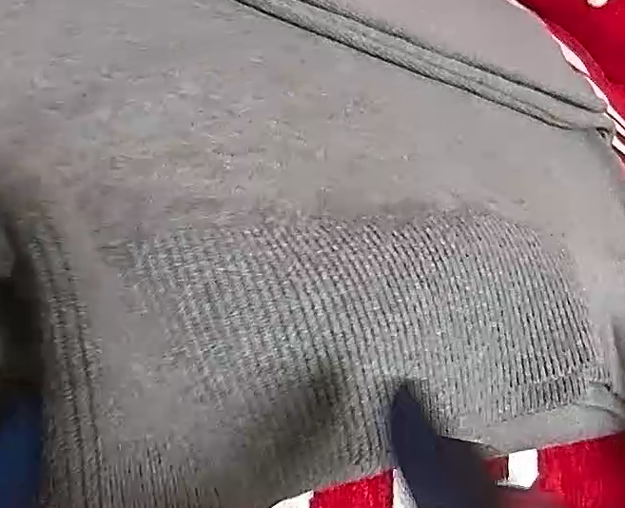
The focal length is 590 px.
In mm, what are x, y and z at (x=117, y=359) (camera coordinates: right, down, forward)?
(-39, 22, 114)

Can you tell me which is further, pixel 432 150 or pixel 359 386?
pixel 432 150

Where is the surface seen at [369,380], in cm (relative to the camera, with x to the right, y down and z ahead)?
(1.5, 3.1, 14.2)

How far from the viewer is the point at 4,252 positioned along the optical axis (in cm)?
12.4

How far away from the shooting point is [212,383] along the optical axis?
127 mm

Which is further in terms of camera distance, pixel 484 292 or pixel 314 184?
pixel 314 184

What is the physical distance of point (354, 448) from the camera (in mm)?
142

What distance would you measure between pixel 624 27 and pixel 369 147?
55.6 cm

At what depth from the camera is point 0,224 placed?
0.419 feet

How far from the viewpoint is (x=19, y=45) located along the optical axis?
157 millimetres

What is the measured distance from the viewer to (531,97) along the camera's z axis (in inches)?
12.55

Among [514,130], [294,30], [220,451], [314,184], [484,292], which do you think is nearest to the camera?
[220,451]

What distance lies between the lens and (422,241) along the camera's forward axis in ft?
0.544

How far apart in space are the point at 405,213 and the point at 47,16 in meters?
0.144

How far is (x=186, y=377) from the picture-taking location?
12.4cm

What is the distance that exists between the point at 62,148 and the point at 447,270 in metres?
0.113

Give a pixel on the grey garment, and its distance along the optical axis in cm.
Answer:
(209, 173), 17.4 cm

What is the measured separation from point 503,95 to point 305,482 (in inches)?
9.61
